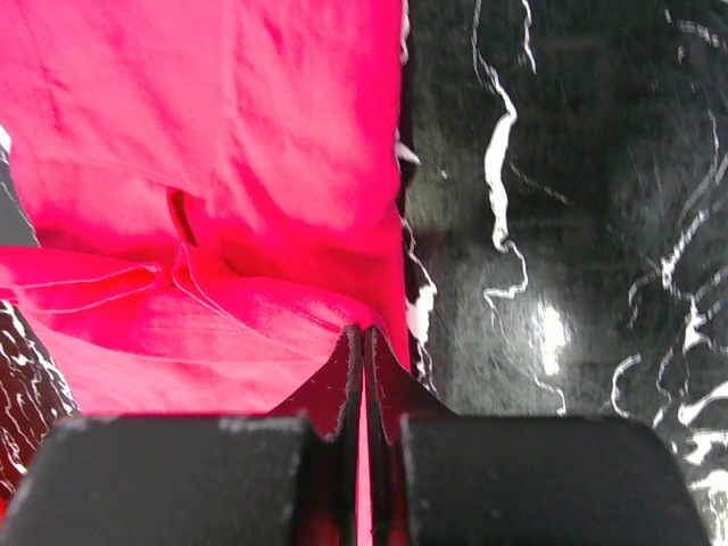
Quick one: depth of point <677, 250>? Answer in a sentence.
The camera sees point <677, 250> at a depth of 15cm.
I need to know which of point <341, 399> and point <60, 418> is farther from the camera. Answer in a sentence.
Out of point <341, 399> and point <60, 418>, the one further from the camera is point <60, 418>.
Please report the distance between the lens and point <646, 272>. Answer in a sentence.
From the viewpoint of this photo, point <646, 272> is 16cm away.
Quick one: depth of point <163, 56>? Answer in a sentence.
The image puts point <163, 56> at a depth of 19cm.
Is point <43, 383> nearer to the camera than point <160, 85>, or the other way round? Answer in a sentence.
Of point <160, 85> and point <43, 383>, nearest the camera position is point <160, 85>.
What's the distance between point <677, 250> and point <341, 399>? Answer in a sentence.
The direct distance between point <677, 250> and point <341, 399> works out to 13cm.
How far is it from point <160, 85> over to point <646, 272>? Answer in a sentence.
Point <160, 85> and point <646, 272> sit about 21cm from each other.
